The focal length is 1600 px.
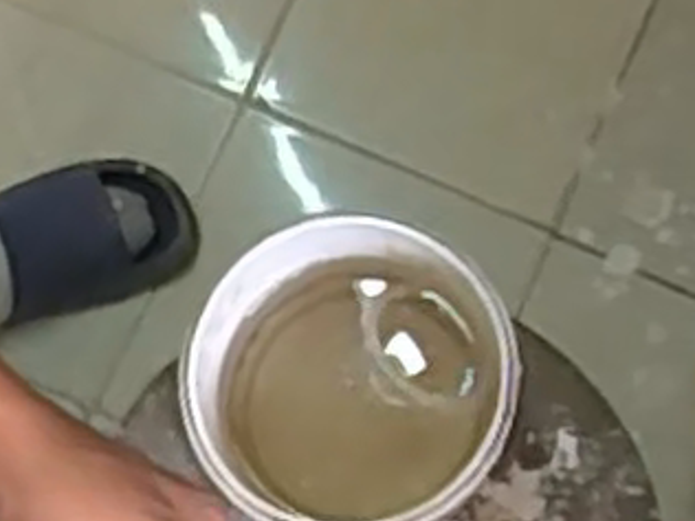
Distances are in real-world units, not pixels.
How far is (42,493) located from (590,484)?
46.3 cm

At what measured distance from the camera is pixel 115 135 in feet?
4.724

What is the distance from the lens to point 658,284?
138.8 centimetres

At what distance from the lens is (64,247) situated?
1349mm

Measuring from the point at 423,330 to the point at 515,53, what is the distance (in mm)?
599

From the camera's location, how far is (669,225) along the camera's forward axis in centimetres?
139.5

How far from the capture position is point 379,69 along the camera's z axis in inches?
56.58

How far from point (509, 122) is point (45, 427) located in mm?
952

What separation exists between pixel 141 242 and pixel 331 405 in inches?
19.17

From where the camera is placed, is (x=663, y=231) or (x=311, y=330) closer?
(x=311, y=330)

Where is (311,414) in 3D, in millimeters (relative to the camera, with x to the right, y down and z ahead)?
(-20, 86, 901)

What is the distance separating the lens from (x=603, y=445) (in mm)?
915

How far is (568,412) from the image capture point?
3.014 ft

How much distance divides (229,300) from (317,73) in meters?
0.653

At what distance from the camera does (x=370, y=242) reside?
827 millimetres

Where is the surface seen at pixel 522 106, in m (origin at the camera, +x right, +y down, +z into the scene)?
(0.156, -0.137, 1.416)

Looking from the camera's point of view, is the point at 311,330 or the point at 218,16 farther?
the point at 218,16

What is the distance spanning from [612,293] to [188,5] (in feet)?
1.514

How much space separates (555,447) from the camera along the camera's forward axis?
2.993ft

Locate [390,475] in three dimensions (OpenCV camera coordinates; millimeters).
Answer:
(24, 120, 891)
